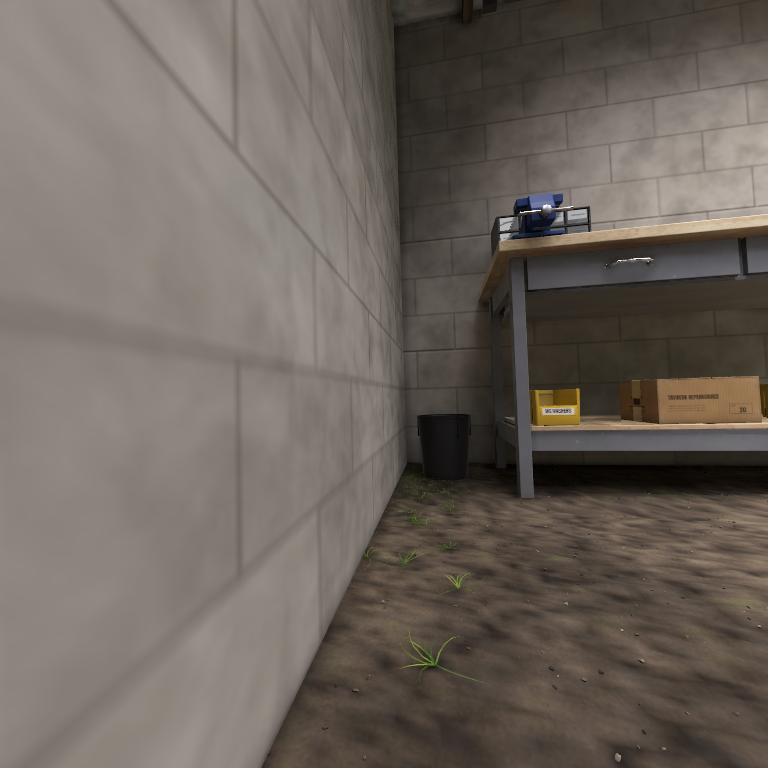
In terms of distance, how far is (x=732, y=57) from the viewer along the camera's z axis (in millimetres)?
1581

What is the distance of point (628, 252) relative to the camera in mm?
1102

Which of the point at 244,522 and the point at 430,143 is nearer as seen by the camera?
the point at 244,522

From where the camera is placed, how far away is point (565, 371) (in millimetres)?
1655

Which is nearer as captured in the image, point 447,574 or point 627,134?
point 447,574

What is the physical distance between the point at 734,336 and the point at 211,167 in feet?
7.16

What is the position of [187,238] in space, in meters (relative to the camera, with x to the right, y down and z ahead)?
(-0.149, -0.111, 0.251)

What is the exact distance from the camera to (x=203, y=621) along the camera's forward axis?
9.99 inches

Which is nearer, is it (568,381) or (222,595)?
(222,595)

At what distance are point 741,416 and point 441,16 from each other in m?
2.42

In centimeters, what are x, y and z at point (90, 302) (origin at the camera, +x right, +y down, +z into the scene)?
(-15.9, -4.4, 17.9)

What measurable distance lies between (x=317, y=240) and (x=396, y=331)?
1.00m

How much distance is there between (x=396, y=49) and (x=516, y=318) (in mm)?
1843

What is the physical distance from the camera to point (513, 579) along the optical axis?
0.64 m

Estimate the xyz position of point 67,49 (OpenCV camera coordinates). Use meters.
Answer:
(-0.165, -0.174, 0.172)

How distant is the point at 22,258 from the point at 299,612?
0.44 meters

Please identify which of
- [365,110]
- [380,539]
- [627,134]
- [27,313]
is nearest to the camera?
[27,313]

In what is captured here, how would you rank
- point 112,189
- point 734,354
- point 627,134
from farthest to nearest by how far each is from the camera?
1. point 627,134
2. point 734,354
3. point 112,189

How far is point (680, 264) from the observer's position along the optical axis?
1.07 m

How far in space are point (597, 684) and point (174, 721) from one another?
468mm

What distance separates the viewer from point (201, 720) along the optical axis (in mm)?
248

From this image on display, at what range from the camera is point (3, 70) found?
0.15 m

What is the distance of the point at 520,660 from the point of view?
1.470 ft
